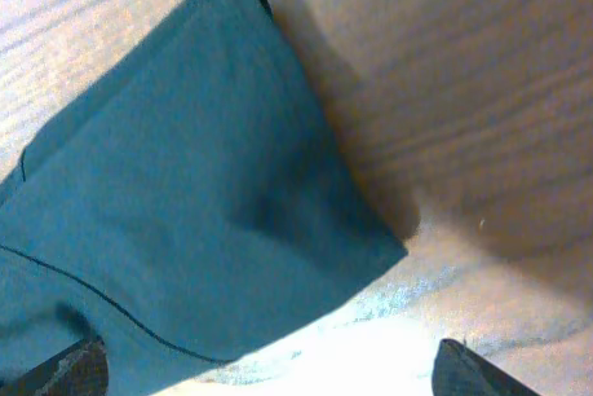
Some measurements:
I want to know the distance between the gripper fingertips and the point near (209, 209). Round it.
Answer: 8cm
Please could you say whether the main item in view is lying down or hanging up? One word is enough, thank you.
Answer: Lying
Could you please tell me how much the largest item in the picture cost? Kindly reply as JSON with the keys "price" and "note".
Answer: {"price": null, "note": "The price can't be told from the photo."}
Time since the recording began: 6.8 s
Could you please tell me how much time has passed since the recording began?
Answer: 6.8 seconds
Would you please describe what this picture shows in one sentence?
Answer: A dark teal piece of fabric with a visible seam line lies on a brown wood-grain surface, with dark gripper tips at the bottom edge and bright light falling on the surface.
